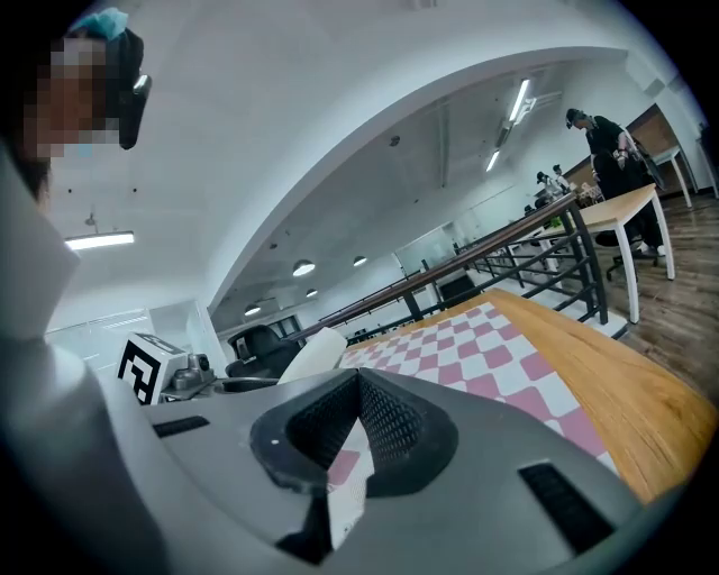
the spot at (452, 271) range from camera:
94.9 cm
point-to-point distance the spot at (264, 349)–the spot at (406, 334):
79.1 cm
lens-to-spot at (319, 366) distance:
15.9 cm
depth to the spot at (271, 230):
172.0 cm
